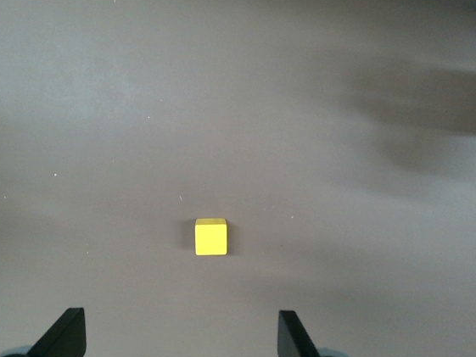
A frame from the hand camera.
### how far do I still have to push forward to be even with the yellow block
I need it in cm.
Approx. 36 centimeters

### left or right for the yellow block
Right

